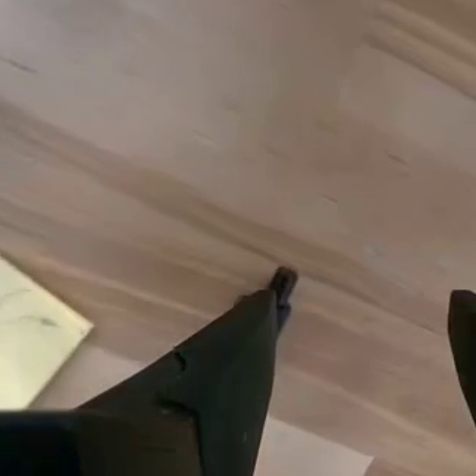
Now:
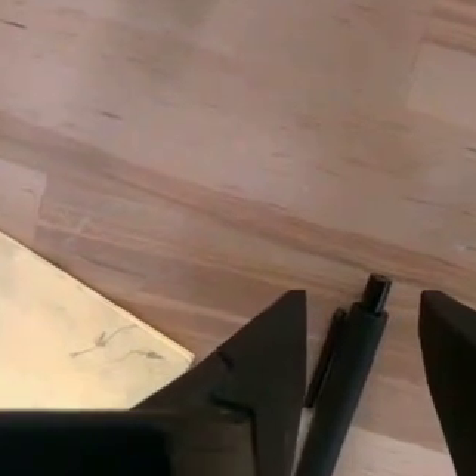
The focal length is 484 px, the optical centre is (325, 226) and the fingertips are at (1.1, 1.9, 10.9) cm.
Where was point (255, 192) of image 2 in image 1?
[169, 170]
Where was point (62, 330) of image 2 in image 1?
out of view
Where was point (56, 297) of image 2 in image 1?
out of view
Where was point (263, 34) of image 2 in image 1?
[196, 6]
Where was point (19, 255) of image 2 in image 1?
out of view
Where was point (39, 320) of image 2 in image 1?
out of view
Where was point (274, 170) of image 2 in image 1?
[192, 150]
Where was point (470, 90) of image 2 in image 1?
[400, 99]
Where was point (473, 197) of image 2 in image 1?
[389, 204]
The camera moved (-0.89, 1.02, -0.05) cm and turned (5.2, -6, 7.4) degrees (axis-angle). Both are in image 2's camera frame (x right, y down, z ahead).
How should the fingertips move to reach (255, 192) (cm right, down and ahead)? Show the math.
Same point in image 1: (169, 170)
Lens distortion: small
With the camera's turn undone = (169, 170) rotated by (-5.2, 6, -7.4) degrees = (221, 232)
Shift in y = 232 - 192 = 40 px
Pixels from centre = 232 - 226 = 6 px
Depth = (focal length * move down - pixels from centre * move ahead) / shift = (484 * 1.02 - 6 * (-0.05)) / 40 = (493.68 - (-0.3)) / 40 = 493.98 / 40 = 12.3 cm
Right of the camera = (x - centre x) * depth / focal length = (255 - 325) * 12.3 / 484 = -1.8 cm
Down from the camera = (y - centre y) * depth / focal length = (192 - 226) * 12.3 / 484 = -0.9 cm
Offset = (right, down, depth) - fingertips = (-1.8, -0.9, 12.3) - (1.1, 1.9, 10.9) = (-2.9, -2.8, 1.4) cm
Between the fingers? no
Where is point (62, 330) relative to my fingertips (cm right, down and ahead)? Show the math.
Same point in image 1: out of view, so can't triangulate
Depth ≈ 13.1 cm
Right of the camera = (x - centre x) * depth / focal length = (62 - 325) * 13.1 / 484 = -7.1 cm
Down from the camera = (y - centre y) * depth / focal length = (330 - 226) * 13.1 / 484 = 2.8 cm
Offset = (right, down, depth) - fingertips = (-7.1, 2.8, 13.1) - (1.1, 1.9, 10.9) = (-8.2, 0.9, 2.2) cm
Between the fingers? no
